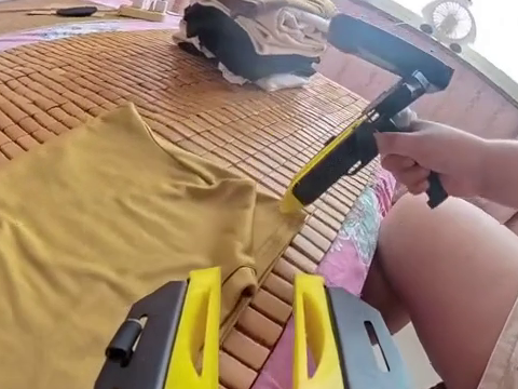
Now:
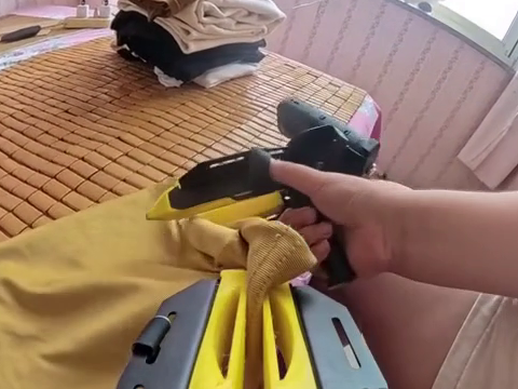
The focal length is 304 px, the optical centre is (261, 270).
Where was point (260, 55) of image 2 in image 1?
[311, 71]
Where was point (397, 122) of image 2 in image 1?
hidden
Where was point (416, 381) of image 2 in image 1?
[476, 352]
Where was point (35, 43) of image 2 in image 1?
[91, 22]
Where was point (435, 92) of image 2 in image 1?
[456, 128]
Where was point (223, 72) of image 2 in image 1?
[282, 80]
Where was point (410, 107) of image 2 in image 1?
hidden
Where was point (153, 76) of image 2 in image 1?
[218, 71]
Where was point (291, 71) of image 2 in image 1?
[334, 91]
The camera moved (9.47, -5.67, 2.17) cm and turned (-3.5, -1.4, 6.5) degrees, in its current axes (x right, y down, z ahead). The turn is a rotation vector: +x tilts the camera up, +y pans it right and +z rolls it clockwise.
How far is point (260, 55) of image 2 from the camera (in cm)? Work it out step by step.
Same point in image 1: (311, 71)
Lens distortion: too large to triangulate
Estimated depth ≈ 67.2 cm
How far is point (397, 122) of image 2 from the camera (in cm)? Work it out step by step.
Same point in image 1: hidden, so can't triangulate
Estimated depth ≈ 132.7 cm
